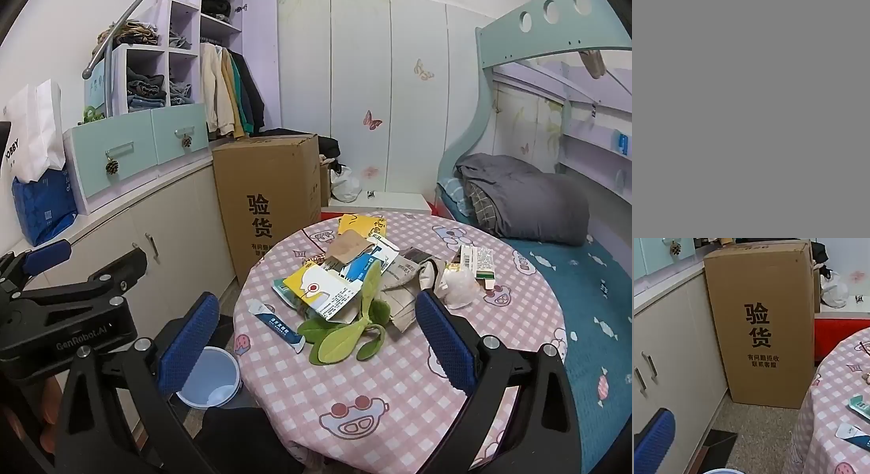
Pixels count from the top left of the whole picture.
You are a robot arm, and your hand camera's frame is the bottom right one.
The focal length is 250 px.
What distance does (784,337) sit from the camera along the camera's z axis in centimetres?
110.1

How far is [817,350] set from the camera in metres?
1.514

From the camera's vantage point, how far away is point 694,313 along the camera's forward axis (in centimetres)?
102.2

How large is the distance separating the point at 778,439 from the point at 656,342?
735 millimetres

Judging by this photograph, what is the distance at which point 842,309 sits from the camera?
1.396m

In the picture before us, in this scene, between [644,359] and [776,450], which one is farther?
[776,450]

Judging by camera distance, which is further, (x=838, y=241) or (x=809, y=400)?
(x=838, y=241)

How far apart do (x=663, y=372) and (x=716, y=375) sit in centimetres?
44.9

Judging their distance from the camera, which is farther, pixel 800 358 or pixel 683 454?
pixel 800 358

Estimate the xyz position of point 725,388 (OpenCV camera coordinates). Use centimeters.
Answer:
(-15.2, 18.8, 139.7)

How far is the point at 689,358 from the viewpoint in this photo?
1.006m

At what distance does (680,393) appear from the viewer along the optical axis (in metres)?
0.956

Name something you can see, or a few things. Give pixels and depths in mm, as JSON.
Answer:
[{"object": "tall cardboard box", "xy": [761, 320], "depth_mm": 1082}]

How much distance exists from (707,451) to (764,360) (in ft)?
1.757

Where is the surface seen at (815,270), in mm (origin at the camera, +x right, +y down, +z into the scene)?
(357, -481, 1294)

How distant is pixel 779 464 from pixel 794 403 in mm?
372

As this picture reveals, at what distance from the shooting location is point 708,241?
3.927 ft

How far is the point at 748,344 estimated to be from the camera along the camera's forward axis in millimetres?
1169
